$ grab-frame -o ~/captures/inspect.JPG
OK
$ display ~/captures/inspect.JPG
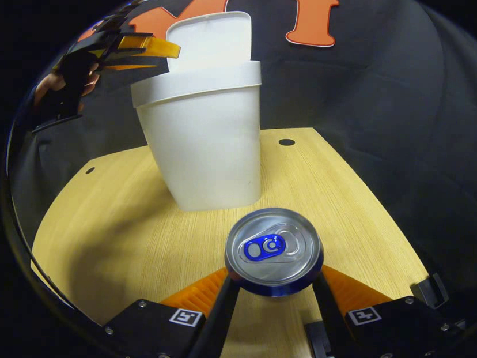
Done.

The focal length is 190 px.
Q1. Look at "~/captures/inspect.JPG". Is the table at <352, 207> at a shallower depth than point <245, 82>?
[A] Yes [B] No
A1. B

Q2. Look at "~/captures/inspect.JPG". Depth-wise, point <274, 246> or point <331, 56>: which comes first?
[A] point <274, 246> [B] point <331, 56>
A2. A

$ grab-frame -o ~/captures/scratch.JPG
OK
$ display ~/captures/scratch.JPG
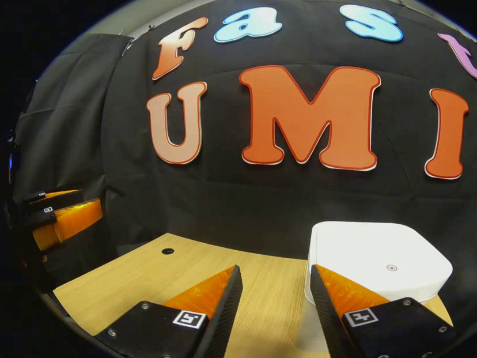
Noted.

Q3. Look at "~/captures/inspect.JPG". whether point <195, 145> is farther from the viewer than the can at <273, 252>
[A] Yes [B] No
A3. A

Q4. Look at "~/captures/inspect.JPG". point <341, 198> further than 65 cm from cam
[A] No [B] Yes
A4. A

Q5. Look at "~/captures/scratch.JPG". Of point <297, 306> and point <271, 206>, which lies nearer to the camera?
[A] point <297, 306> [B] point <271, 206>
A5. A

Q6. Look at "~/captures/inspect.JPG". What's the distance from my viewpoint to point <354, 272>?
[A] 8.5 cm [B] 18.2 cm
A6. B

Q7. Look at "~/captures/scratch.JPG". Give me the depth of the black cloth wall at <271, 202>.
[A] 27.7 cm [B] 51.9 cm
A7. B

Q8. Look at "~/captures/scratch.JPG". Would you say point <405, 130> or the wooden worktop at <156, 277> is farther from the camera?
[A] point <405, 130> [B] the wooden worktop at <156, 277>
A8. B

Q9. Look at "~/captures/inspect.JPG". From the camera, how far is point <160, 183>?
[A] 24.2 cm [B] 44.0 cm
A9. B

